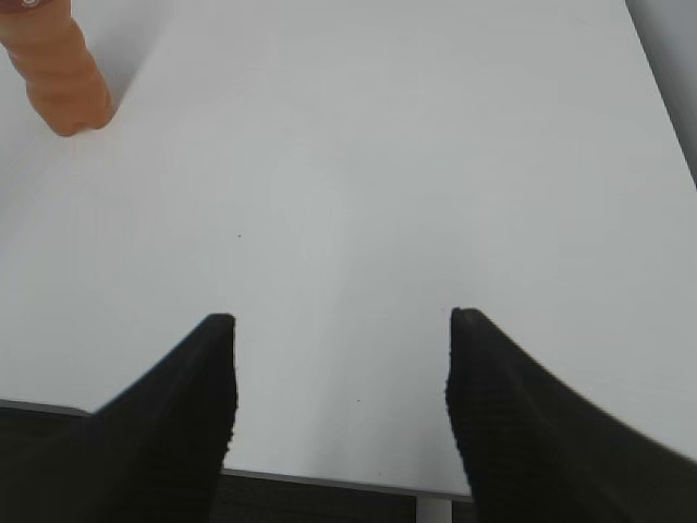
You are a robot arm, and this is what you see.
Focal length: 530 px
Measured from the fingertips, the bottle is 0.398 meters away.
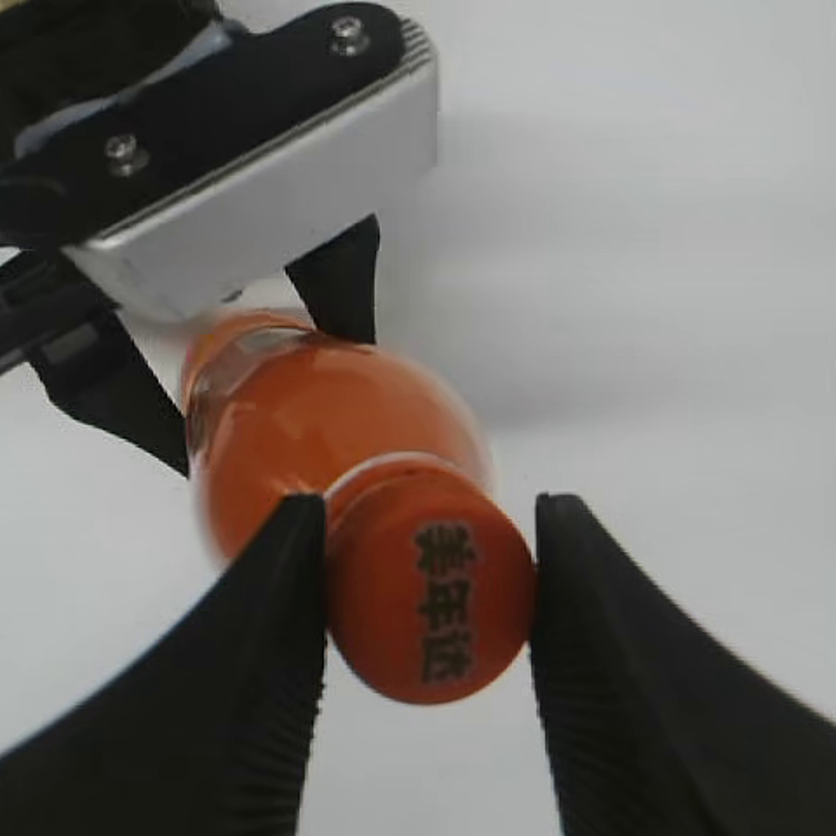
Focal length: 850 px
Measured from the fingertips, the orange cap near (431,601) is 0.010 meters away.
